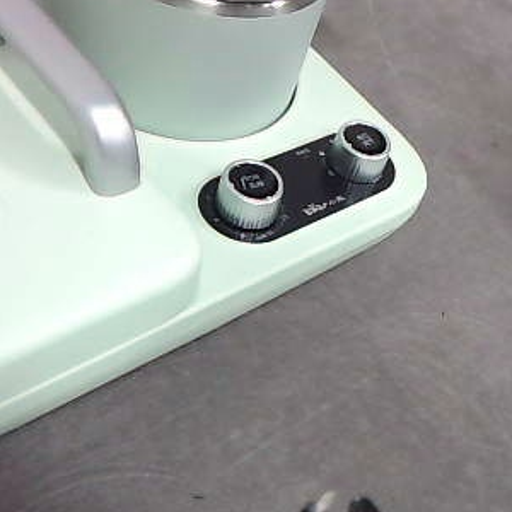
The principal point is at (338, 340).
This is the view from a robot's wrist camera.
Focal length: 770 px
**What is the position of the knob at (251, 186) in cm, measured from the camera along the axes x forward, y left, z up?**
[40.4, 4.5, 8.0]

